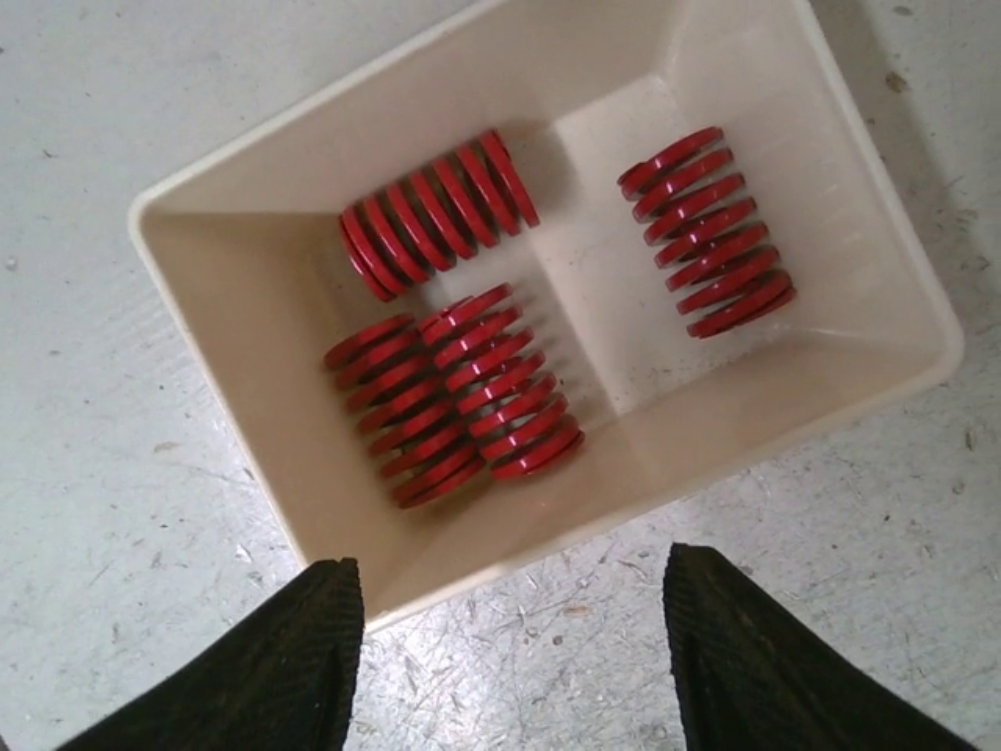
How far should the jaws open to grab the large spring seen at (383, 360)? ~27 millimetres
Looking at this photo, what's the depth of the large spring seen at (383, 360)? ~173 millimetres
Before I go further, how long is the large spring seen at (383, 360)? ~50 millimetres
